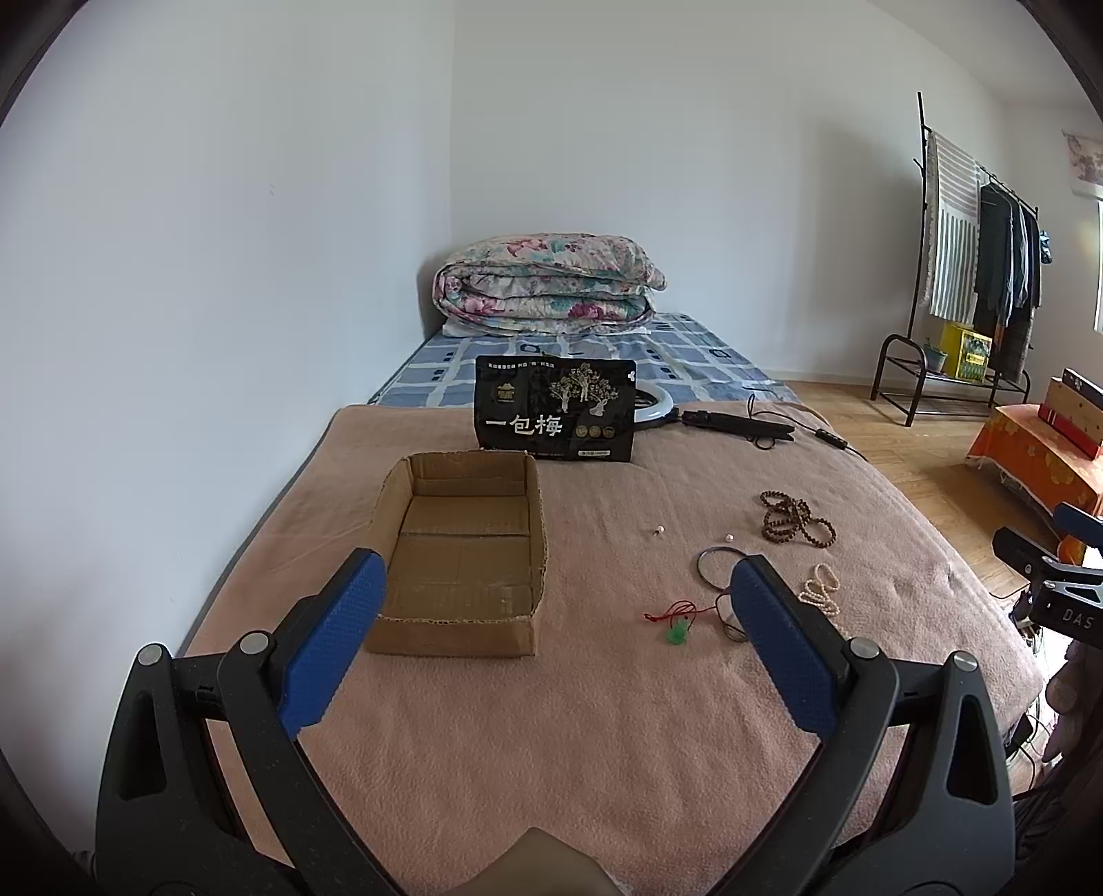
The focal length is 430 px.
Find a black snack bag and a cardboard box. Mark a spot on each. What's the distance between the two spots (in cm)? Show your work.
Black snack bag: at (569, 409), depth ≈ 62.2 cm
Cardboard box: at (457, 524), depth ≈ 49.1 cm
Gap across the image ≈ 19.9 cm
Depth gap = 62.2 − 49.1 = 13.1 cm
Total distance = √(gap across the image² + depth gap²) = √(19.9² + 13.1²) = 23.8 cm
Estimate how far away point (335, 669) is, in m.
0.078
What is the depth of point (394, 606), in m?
0.373
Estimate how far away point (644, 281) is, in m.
1.277
